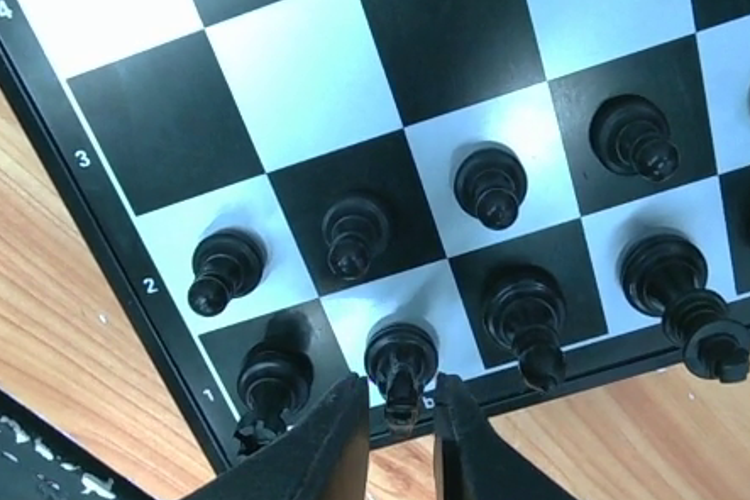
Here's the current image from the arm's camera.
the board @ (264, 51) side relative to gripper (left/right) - left
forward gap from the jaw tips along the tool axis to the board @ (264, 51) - 0.051 metres
